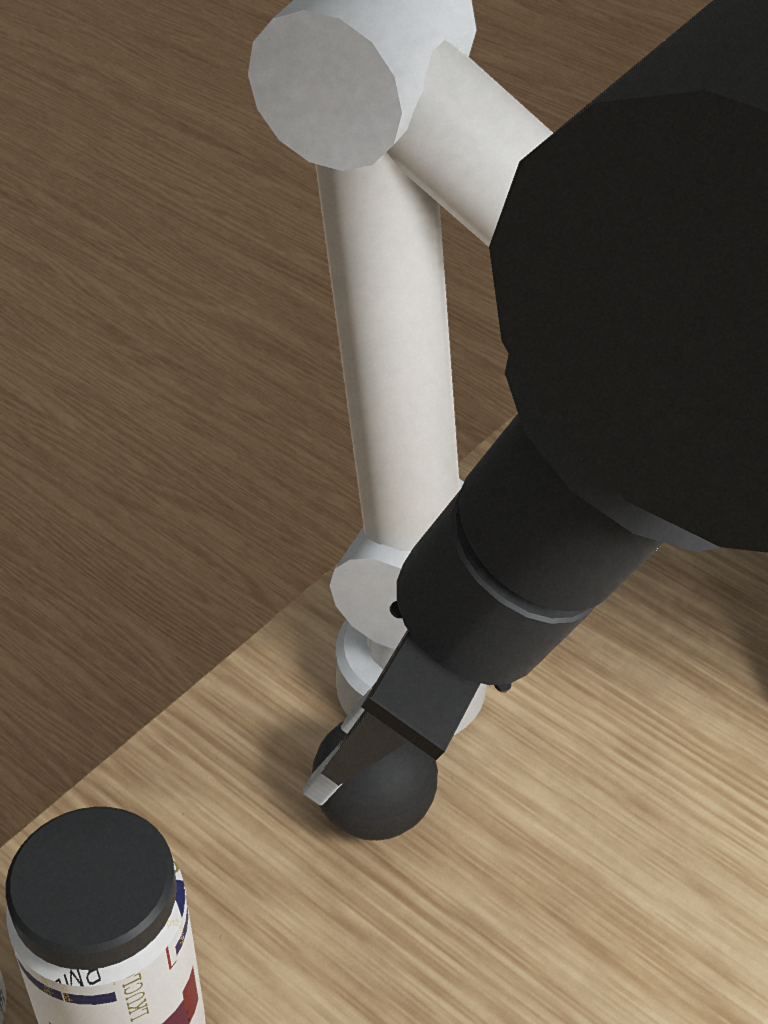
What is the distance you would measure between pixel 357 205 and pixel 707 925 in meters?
0.350

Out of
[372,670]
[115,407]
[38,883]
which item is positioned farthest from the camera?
[115,407]

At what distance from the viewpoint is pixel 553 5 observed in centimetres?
263.2

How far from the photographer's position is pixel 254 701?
2.422 ft

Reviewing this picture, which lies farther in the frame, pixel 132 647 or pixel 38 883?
pixel 132 647

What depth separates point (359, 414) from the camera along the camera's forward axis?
602 mm

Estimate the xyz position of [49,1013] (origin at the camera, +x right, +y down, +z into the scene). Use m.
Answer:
(-0.122, 0.183, 0.546)

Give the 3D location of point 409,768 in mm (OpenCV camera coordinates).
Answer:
(11, 111, 652)

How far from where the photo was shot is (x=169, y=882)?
0.527m

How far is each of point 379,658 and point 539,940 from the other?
14.7cm

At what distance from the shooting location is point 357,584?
25.88 inches

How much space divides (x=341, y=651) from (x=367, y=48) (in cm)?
32.5

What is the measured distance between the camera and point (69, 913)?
1.697 ft

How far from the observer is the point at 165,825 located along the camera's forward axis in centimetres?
68.8

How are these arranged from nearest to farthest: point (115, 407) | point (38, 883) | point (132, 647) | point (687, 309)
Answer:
1. point (687, 309)
2. point (38, 883)
3. point (132, 647)
4. point (115, 407)

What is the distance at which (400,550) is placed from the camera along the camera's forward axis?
0.644 m

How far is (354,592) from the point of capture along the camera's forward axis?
26.07 inches

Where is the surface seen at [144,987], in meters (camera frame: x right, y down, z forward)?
(-0.085, 0.169, 0.533)

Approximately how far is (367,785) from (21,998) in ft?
0.556

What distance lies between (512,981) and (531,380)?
15.67 inches

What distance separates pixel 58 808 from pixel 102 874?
17.4cm

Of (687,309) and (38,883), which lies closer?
(687,309)
